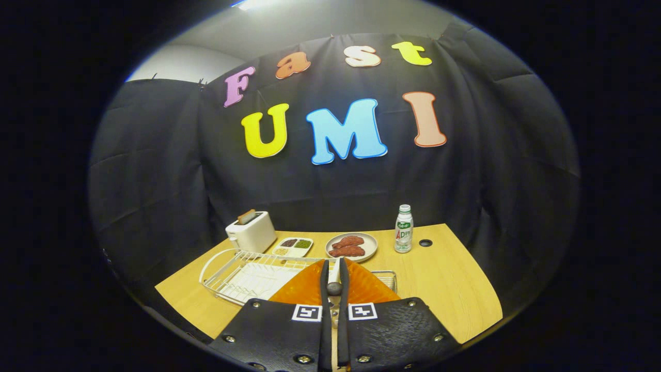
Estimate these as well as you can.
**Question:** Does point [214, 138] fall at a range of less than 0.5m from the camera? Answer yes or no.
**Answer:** no

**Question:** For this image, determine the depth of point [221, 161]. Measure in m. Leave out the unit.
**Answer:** 0.834

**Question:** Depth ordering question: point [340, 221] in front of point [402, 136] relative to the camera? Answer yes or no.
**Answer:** no

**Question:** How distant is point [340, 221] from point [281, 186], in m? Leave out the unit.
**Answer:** 0.353

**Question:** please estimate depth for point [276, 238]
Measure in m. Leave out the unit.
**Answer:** 0.765

